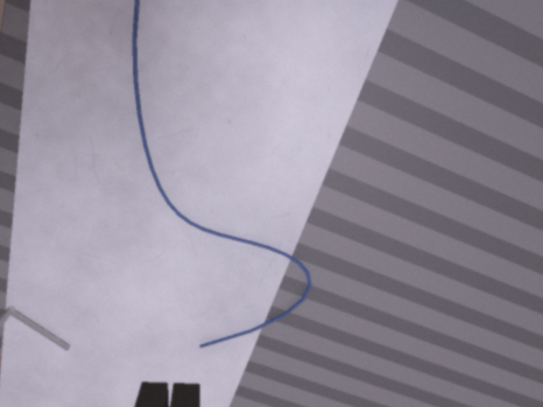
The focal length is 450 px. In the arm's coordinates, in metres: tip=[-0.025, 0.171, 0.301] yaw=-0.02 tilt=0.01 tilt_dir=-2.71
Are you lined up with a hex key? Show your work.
Hex key: pixel (30, 324)
Going straight down, the gripper lands at: (209, 143)
Gap right in the image ≈ -0.149 m
Gap up in the image ≈ -0.161 m
Image right, in the arm's axes = (cos(yaw), sin(yaw)) = (cos(-0.02), sin(-0.02)) = (1.000, -0.020)
Image up, in the arm's axes = (-sin(yaw), cos(yaw)) = (0.020, 1.000)
Move = gap right × image right + gap up × image up = -0.149 × (1.000, -0.020) + (-0.161) × (0.020, 1.000) = (-0.152, -0.158) m
New position = tip + move = (-0.025, 0.171) + (-0.152, -0.158) = (-0.177, 0.013) m
Distance to move = √((-0.152)² + (-0.158)²) = 0.219 m
Lined up (within 0.02 m)? 0.219 ≥ 0.02, so no
